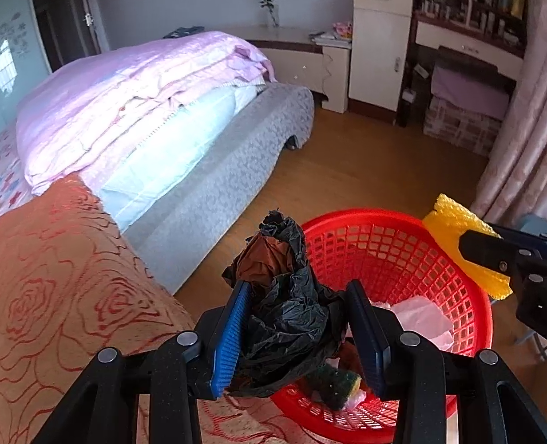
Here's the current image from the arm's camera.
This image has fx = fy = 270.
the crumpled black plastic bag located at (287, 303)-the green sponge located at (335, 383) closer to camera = The crumpled black plastic bag
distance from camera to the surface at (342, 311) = 4.0 inches
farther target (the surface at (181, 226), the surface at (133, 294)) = The surface at (181, 226)
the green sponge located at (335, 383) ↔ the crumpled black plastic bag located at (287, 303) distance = 6.8 inches
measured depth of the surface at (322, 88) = 54.5 inches
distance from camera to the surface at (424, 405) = 1.8 inches
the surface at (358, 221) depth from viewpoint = 9.9 inches
